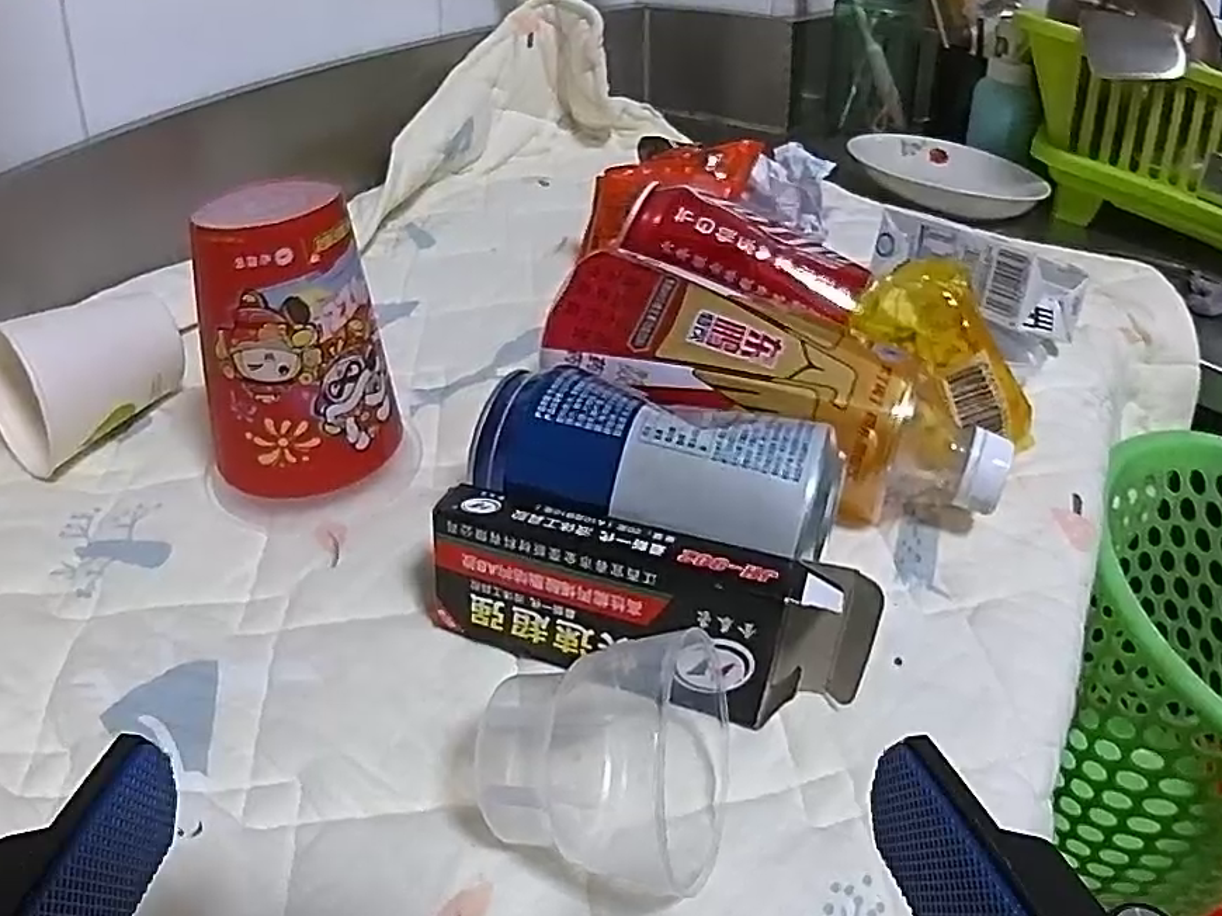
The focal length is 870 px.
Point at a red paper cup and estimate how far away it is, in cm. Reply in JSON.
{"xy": [292, 358], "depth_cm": 28.8}
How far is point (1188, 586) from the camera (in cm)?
46.1
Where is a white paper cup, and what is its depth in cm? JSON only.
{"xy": [75, 385], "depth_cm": 33.7}
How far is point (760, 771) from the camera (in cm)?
23.0
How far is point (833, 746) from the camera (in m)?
0.235
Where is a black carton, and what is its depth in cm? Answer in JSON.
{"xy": [631, 606], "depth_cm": 24.1}
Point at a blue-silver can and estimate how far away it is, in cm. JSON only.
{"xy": [658, 469], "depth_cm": 24.9}
